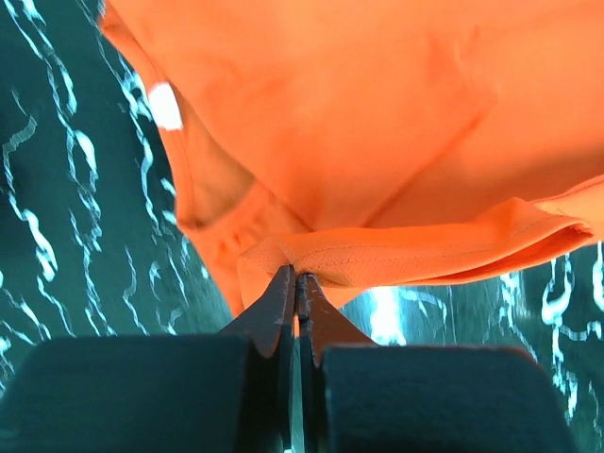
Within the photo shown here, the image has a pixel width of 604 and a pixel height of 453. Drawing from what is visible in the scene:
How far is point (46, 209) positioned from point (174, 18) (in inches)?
6.56

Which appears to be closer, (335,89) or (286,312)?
(286,312)

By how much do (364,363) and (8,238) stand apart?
33.5cm

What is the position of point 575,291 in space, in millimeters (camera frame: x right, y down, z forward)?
(205, 46, 274)

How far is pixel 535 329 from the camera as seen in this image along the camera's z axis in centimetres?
28.1

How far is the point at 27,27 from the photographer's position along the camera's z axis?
249mm

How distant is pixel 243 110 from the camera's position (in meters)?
0.25

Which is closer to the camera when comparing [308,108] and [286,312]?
[286,312]

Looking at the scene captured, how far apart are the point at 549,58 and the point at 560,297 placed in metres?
0.17

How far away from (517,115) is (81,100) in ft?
0.99

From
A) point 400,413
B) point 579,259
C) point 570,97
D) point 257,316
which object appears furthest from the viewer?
point 579,259

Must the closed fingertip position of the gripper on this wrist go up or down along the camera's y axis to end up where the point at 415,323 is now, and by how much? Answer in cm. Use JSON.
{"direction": "down", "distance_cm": 5.2}

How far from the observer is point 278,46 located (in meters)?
0.24

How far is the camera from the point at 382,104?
248mm

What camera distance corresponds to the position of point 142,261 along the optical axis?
0.28 meters

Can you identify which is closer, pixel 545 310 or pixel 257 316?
pixel 257 316

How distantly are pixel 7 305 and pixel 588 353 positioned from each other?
0.46m

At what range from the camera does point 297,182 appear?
26.1 centimetres

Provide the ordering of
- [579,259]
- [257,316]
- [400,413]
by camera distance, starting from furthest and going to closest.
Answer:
[579,259]
[257,316]
[400,413]

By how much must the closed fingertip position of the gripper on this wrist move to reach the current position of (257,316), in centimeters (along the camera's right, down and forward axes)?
(-1.0, 0.2, -5.7)

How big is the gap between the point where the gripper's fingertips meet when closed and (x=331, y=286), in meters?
0.01

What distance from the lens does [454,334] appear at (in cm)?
28.3

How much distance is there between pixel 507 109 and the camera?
246 millimetres

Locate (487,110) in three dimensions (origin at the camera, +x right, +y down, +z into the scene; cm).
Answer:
(12.4, -8.1, 24.7)

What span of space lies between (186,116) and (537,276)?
28.2cm

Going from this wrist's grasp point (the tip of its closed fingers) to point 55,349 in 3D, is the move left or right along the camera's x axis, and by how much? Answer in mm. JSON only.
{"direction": "left", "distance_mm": 21}

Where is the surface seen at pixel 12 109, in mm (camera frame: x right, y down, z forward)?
(-207, -86, 259)
